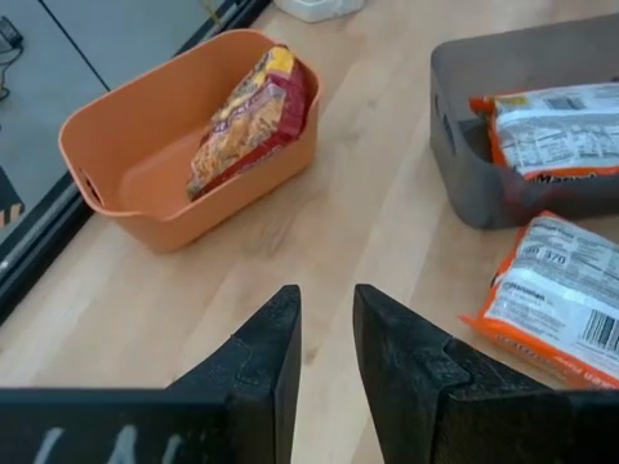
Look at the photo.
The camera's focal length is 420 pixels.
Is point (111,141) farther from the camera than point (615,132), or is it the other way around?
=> point (111,141)
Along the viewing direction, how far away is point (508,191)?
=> It's about 292 millimeters away.
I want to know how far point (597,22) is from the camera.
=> That's 330 millimeters.
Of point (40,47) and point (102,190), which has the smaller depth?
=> The nearer one is point (102,190).
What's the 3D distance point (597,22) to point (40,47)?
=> 2635 millimeters
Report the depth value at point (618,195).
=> That's 303 millimeters.
